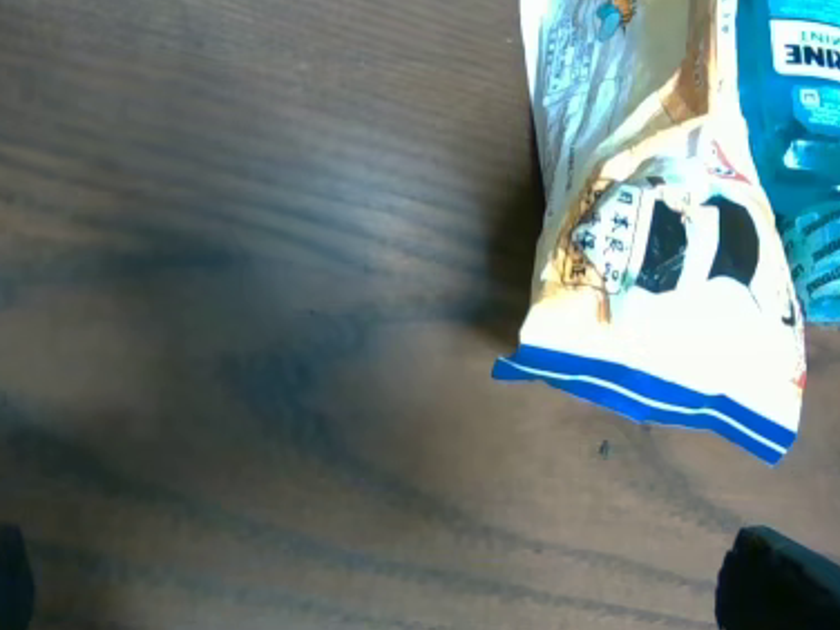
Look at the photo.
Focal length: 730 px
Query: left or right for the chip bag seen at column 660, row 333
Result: right
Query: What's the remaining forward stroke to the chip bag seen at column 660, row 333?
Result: 8.5 centimetres
